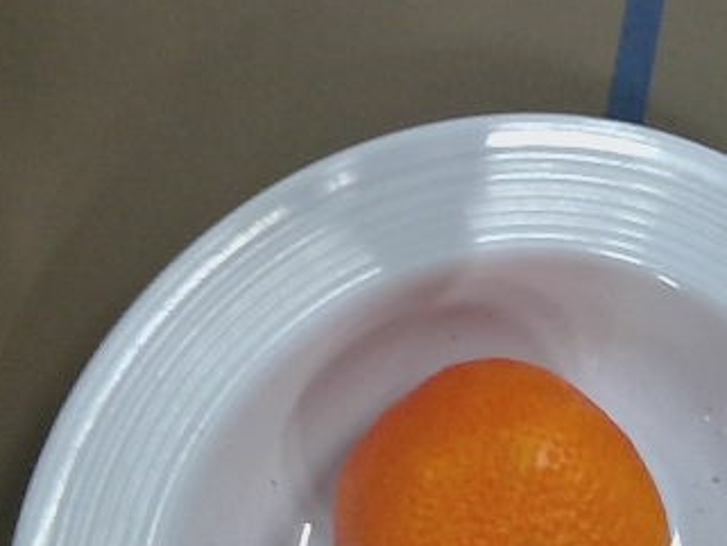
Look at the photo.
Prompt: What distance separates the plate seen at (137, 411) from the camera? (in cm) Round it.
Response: 22 centimetres

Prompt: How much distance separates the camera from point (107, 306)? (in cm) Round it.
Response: 25 centimetres

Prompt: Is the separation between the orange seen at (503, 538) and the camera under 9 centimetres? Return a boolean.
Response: False

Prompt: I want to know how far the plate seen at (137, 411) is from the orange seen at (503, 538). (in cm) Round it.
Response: 8 centimetres

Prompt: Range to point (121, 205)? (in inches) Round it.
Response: 10 inches

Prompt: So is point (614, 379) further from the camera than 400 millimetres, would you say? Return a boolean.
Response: False

